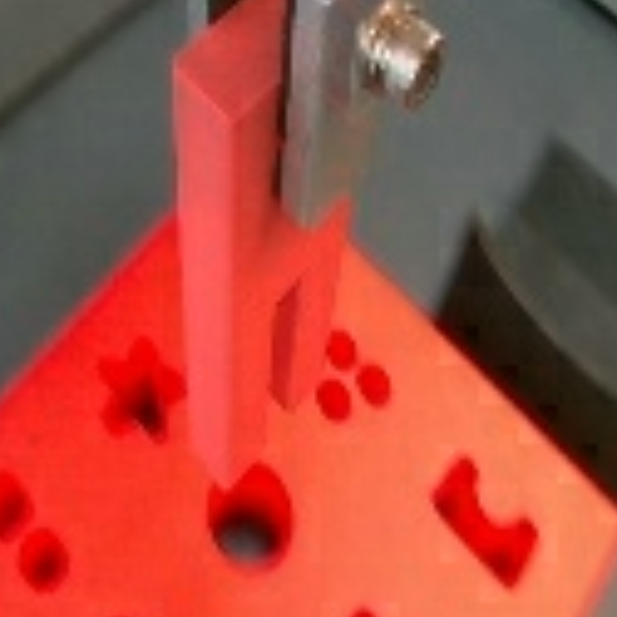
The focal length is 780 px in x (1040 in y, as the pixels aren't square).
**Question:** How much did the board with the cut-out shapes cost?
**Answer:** I can't tell its price from the photo.

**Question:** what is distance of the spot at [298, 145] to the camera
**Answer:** about 129 mm

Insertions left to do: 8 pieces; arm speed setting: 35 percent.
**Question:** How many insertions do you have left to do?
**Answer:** 8 pieces

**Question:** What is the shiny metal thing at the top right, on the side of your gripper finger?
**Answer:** A metal screw or bolt

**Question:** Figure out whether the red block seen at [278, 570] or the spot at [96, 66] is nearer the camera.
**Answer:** the red block seen at [278, 570]

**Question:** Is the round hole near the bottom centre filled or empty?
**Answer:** It's empty.

